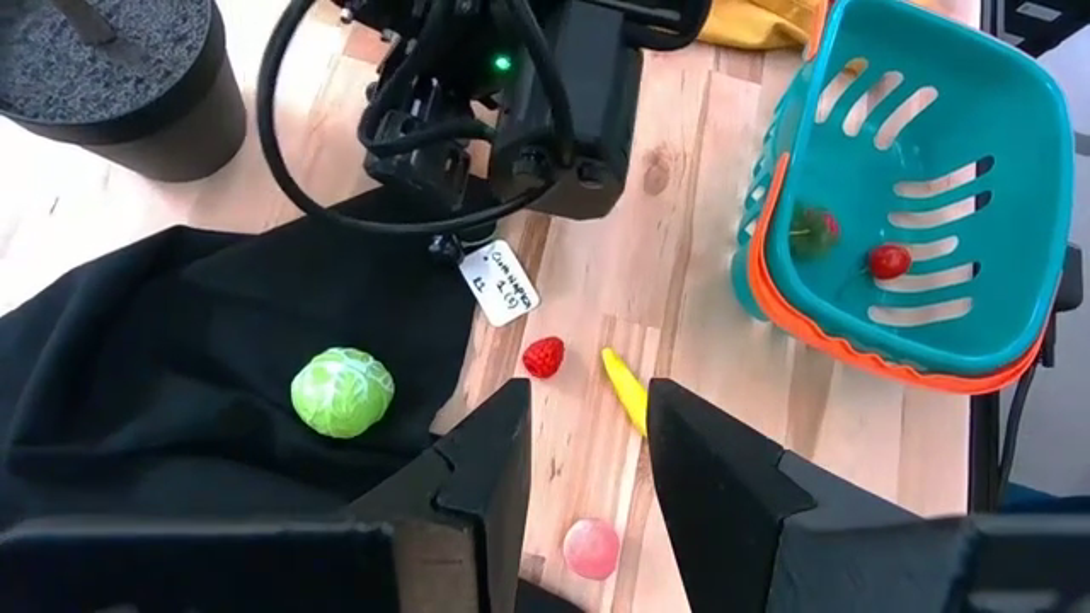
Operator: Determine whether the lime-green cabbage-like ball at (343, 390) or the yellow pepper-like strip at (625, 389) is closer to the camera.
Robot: The lime-green cabbage-like ball
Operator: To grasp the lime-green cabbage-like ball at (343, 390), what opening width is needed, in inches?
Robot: Around 1.9 in
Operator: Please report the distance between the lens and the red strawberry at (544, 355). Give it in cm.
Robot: Around 33.7 cm
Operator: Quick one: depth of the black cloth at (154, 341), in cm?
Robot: Around 30.4 cm
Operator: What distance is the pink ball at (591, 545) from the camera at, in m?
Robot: Around 0.316 m
